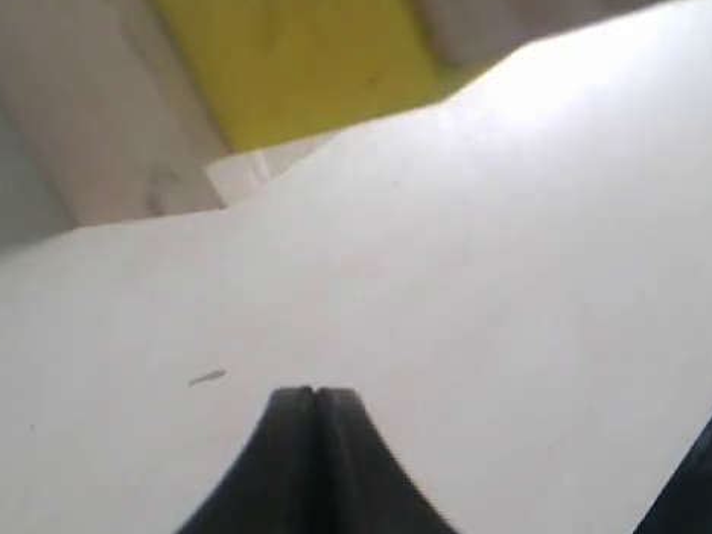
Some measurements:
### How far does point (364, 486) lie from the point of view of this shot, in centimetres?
Around 8.7cm.

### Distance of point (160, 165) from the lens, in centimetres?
Around 16.4cm.

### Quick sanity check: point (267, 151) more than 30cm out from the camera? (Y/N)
N.

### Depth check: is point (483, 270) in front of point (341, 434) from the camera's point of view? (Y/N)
N.

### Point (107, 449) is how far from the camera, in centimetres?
Around 22.3cm.

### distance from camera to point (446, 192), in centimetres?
Around 33.1cm.

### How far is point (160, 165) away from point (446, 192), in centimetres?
Around 18.7cm.

